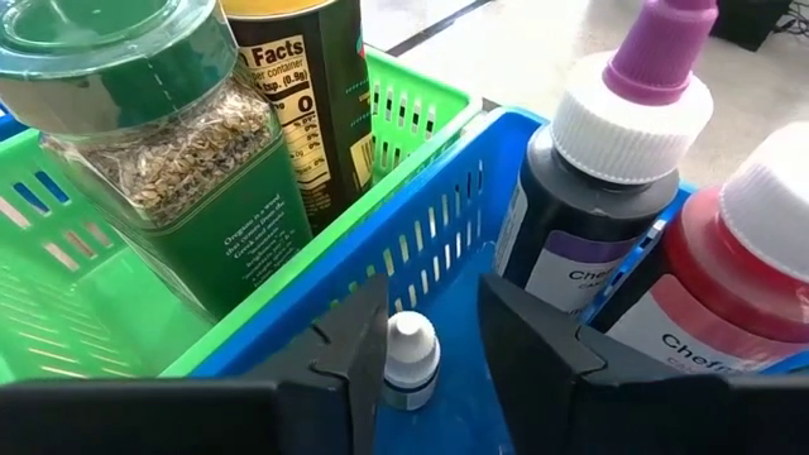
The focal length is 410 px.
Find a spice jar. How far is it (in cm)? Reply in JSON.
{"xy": [153, 152], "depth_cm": 8.1}
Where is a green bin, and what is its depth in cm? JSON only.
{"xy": [76, 303], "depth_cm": 15.1}
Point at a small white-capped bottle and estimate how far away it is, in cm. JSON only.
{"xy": [411, 358], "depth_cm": 10.7}
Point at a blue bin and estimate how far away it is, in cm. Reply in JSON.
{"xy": [417, 240], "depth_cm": 13.2}
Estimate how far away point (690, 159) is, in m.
1.447
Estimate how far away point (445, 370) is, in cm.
14.3
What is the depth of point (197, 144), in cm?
8.5
